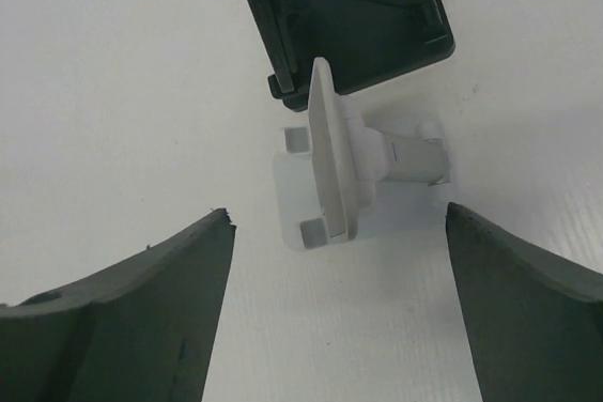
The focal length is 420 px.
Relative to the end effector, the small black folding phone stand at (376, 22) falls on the right.
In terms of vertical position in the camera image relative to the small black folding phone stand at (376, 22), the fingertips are further down.
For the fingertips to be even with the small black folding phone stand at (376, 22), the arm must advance 15.5 cm.
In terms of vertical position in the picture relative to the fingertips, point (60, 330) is further down.
